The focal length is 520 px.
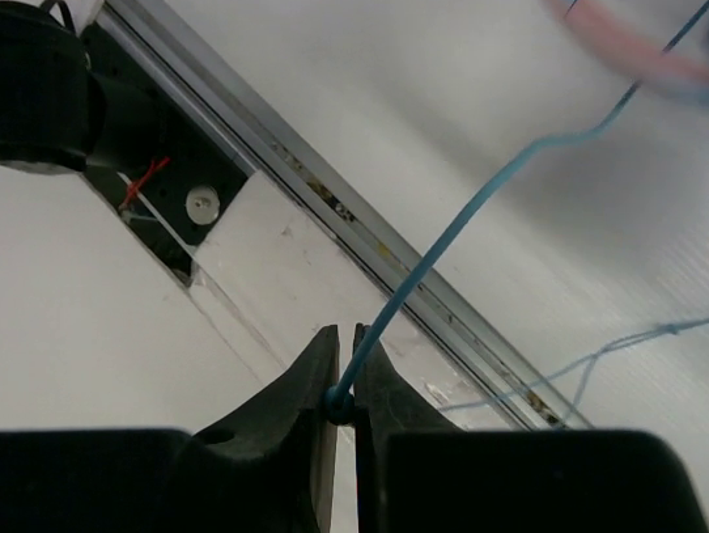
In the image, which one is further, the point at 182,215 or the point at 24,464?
the point at 182,215

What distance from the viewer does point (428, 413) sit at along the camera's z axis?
84 mm

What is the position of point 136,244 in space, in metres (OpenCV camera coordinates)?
(-0.178, -0.018, 0.426)

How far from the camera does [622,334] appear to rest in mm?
284

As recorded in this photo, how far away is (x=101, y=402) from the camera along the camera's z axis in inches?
17.74

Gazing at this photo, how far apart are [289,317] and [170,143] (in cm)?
16.2

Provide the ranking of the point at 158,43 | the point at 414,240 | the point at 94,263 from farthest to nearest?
1. the point at 94,263
2. the point at 158,43
3. the point at 414,240

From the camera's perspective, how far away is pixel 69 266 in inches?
17.94

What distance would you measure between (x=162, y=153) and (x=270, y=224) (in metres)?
0.107

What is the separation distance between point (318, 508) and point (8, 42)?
1.009 ft

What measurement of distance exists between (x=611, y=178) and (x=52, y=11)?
1.473 ft

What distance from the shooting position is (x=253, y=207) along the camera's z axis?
37.2 centimetres

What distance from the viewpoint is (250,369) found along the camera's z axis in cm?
38.5

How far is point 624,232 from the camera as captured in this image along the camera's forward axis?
0.922 ft

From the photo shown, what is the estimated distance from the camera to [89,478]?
0.032 meters

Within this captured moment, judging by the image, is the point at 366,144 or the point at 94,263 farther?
the point at 94,263

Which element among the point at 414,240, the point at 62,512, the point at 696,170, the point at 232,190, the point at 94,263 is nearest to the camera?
the point at 62,512

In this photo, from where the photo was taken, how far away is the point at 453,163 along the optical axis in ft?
1.038

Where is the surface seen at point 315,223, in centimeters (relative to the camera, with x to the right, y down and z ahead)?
(-2.6, -2.9, 35.5)

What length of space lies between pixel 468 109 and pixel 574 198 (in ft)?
0.269

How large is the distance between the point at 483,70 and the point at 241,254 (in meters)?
0.206

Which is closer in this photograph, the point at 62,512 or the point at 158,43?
the point at 62,512

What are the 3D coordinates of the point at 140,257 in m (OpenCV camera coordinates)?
(-0.174, -0.007, 0.425)
